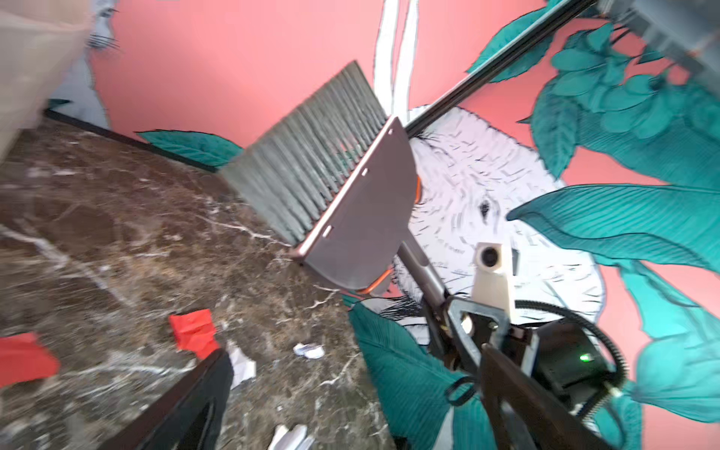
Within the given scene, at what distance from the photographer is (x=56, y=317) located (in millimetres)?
282

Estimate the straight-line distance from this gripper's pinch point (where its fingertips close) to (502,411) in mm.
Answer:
51

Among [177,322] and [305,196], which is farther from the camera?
[177,322]

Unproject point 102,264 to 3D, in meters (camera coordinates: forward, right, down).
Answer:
(0.339, -0.336, 0.060)

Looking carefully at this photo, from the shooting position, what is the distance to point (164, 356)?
1.132 ft

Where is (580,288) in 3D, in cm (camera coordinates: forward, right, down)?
(56.6, 51.1, 14.9)

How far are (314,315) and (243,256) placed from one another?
0.222 m

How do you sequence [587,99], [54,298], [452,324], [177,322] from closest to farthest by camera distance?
[452,324], [54,298], [177,322], [587,99]

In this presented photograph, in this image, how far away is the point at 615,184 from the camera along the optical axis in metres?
0.567

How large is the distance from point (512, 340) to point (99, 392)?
447 millimetres

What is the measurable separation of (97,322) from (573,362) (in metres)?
0.527

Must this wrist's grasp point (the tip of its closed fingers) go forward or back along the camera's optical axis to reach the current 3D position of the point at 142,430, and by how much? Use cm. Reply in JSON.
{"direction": "back", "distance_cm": 3.6}

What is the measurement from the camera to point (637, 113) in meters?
0.572

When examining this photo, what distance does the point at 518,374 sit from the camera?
0.076 metres

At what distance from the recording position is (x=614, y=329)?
531 mm

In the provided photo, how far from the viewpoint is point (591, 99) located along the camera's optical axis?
618mm

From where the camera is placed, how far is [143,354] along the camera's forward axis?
32.8 cm

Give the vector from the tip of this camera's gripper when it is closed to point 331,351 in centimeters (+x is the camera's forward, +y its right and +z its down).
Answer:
(52.8, -5.1, 25.6)

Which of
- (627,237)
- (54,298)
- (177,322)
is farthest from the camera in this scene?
(627,237)

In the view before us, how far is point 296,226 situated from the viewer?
13.4 cm

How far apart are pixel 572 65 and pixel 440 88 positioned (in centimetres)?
32.2

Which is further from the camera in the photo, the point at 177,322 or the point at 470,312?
the point at 177,322

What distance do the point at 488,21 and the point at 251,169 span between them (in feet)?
2.558

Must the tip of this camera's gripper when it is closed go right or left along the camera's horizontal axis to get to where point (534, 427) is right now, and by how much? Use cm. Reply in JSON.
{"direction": "right", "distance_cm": 4.7}

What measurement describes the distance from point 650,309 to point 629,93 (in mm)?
450

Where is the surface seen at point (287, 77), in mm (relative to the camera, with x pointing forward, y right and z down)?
(533, -137, -276)
